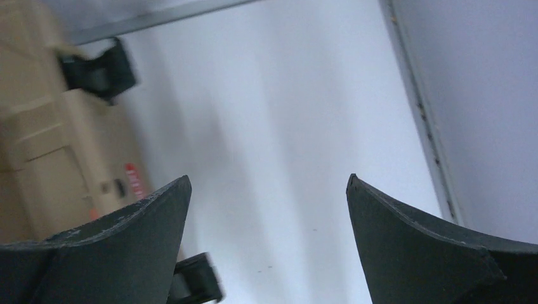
Q1. Figure out whether the black latch at <101, 75> lies left or right of the hand.
A1. Left

Q2. how far do the fingers have to go forward to get to the black latch at <101, 75>
Roughly is fine.
A2. Approximately 16 centimeters

